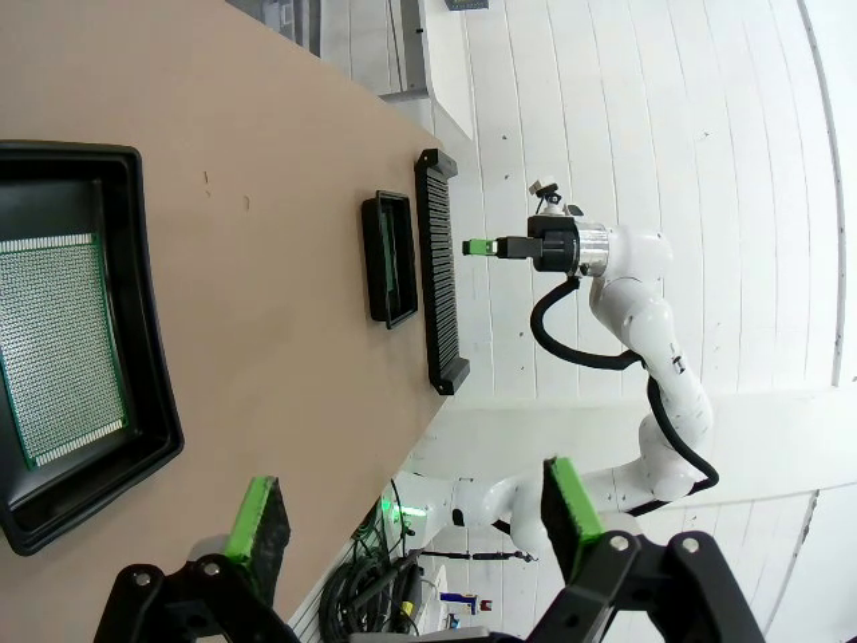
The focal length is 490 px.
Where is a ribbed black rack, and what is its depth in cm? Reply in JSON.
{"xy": [435, 168], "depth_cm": 88.6}
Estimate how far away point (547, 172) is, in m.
1.932
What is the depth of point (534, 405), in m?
2.125
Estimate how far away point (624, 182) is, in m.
1.857
